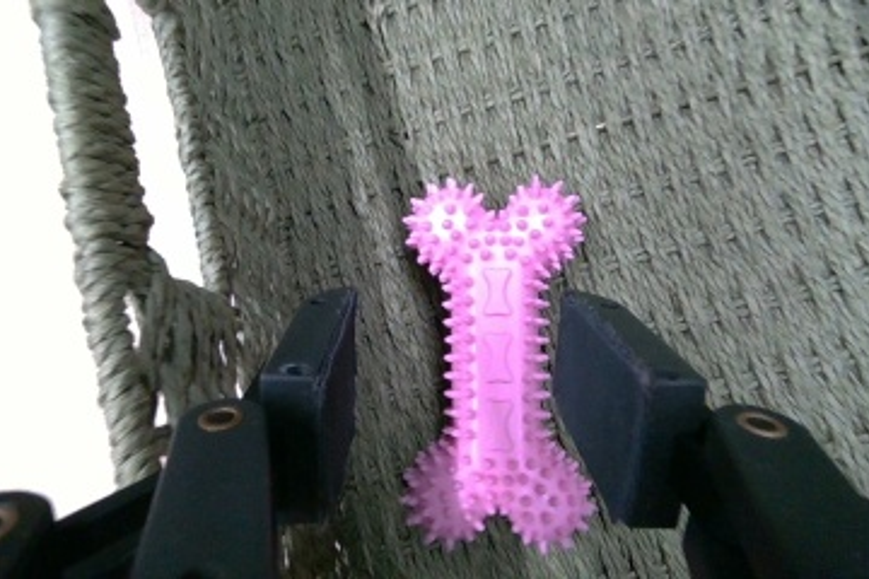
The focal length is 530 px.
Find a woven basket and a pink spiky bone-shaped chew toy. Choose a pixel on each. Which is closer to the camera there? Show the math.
Woven basket: at (715, 114), depth ~ 19.2 cm
Pink spiky bone-shaped chew toy: at (496, 466), depth ~ 15.8 cm
Comparison: 15.8 < 19.2
Closer to the camera: pink spiky bone-shaped chew toy
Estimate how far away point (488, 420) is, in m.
0.160
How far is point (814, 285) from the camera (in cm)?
18.0
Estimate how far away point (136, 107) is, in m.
0.226
